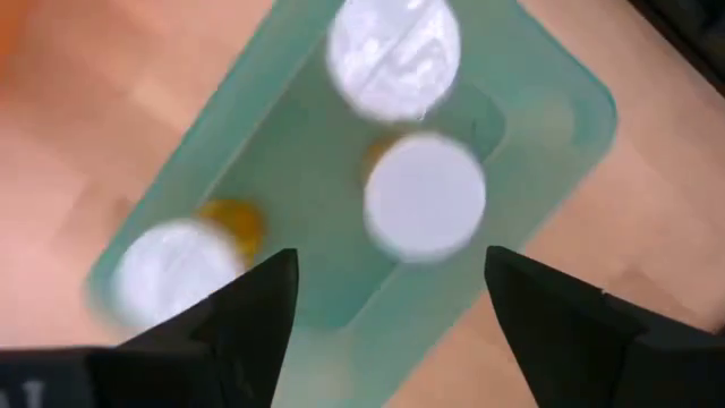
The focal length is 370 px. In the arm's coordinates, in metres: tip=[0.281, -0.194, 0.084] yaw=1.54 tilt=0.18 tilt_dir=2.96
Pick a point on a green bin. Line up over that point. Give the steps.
Green bin: pixel (339, 204)
Going straight down, the gripper lands at: (387, 237)
Error right in the picture ≈ -0.021 m
Error up in the picture ≈ -0.001 m
Picture right, in the arm's axes = (cos(yaw), sin(yaw)) = (cos(1.54), sin(1.54)) = (0.031, 1.000)
Picture up, in the arm's axes = (-sin(yaw), cos(yaw)) = (-1.000, 0.031)
Move = error right · picture right + error up · picture up = -0.021 · (0.031, 1.000) + (-0.001) · (-1.000, 0.031) = (0.000, -0.021) m
New position = tip + move = (0.281, -0.194) + (0.000, -0.021) = (0.281, -0.215) m
Length of the move = √(0.000² + (-0.021)²) = 0.021 m
Lined up before the move (within 0.02 m)? 0.021 ≥ 0.02, so no
